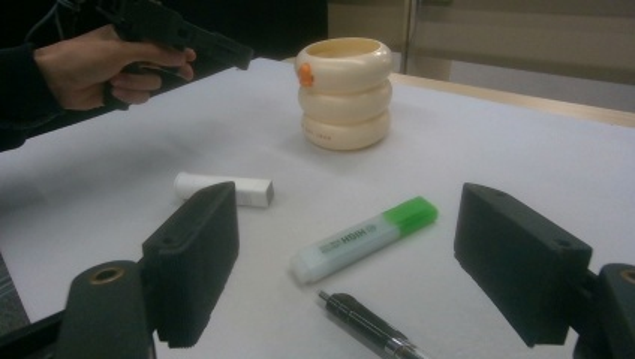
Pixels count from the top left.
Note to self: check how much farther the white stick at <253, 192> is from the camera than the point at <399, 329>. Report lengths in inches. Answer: 4 in
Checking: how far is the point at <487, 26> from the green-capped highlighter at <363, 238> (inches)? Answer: 64 in
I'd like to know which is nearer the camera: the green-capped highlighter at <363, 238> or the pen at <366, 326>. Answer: the pen
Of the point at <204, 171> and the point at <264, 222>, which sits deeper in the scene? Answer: the point at <204, 171>
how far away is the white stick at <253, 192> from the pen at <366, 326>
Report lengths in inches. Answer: 6 in
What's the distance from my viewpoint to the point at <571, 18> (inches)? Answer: 51 in
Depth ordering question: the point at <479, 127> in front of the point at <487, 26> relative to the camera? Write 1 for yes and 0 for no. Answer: 1
